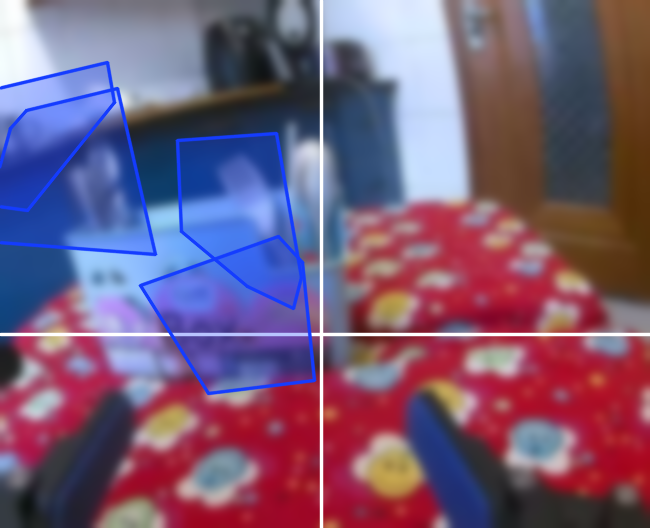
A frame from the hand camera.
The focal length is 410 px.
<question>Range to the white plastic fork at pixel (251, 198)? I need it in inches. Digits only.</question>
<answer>10.9</answer>
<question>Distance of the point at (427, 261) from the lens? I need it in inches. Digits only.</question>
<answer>14.9</answer>
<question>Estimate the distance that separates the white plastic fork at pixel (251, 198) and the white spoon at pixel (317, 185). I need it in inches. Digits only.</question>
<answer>1.9</answer>
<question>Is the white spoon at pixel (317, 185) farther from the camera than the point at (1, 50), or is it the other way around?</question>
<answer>point at (1, 50)</answer>
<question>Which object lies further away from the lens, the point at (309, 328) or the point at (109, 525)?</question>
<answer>point at (309, 328)</answer>
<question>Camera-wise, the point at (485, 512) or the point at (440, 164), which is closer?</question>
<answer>point at (485, 512)</answer>
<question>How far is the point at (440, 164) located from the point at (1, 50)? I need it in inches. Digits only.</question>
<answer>62.2</answer>
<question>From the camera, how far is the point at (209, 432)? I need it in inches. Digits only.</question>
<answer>8.3</answer>
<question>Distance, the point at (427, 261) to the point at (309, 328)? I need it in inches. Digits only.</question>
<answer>6.8</answer>
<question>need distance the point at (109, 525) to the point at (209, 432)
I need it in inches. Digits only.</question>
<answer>3.1</answer>
